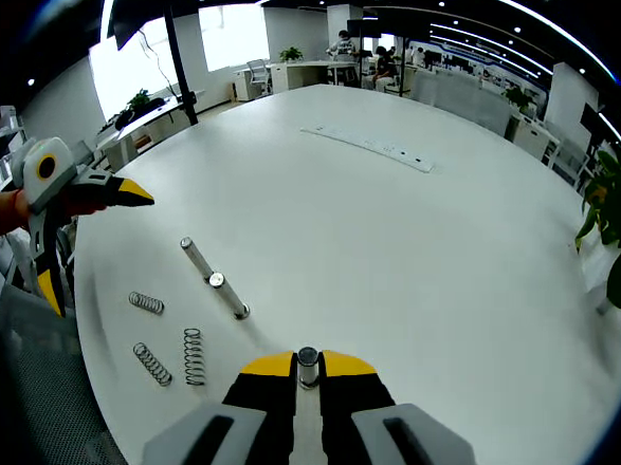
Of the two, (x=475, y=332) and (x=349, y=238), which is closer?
(x=475, y=332)

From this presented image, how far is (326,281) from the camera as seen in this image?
0.685 ft

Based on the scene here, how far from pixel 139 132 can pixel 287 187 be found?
441.5cm

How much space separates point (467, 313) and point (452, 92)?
35.89 inches

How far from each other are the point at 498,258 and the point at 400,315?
6.64 inches

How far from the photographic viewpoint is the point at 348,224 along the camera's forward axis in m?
0.26

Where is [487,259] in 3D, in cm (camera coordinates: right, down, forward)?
(21.6, 2.8, 21.0)

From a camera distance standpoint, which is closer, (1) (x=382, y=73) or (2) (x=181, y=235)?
(2) (x=181, y=235)

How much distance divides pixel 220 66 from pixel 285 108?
4.58m

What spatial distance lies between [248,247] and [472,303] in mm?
251

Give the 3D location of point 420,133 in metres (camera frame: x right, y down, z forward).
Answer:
(0.270, -0.250, 0.469)

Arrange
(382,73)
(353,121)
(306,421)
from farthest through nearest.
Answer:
(382,73) > (353,121) > (306,421)

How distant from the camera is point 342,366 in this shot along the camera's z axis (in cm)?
8.9

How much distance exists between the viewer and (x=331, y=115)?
1.810 ft

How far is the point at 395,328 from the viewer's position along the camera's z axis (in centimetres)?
17.1

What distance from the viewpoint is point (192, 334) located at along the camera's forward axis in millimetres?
172

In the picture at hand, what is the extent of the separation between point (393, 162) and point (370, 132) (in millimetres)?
142

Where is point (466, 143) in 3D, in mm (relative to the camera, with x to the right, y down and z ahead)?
(412, -247, 457)

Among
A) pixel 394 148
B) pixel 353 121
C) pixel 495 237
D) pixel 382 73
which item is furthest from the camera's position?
pixel 382 73

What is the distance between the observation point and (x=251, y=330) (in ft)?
0.58

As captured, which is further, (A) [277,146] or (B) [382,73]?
(B) [382,73]

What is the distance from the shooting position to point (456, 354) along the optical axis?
14.4cm

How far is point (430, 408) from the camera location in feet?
0.38
